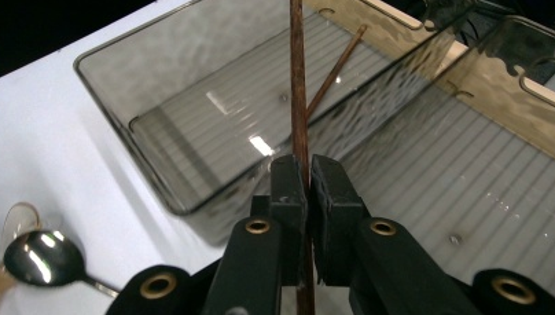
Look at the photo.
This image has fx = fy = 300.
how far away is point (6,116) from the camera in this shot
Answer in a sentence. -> Its depth is about 28.6 centimeters.
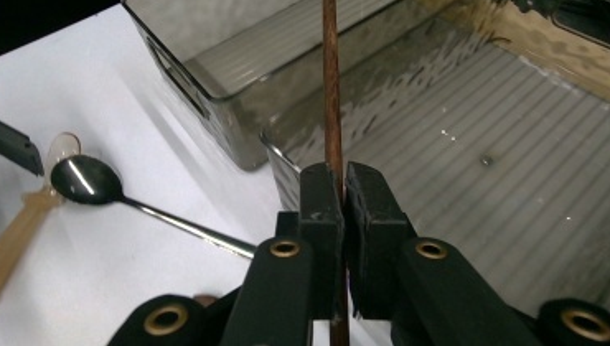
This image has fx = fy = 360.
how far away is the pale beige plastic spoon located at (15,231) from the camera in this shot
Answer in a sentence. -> Its depth is about 23.9 centimeters.
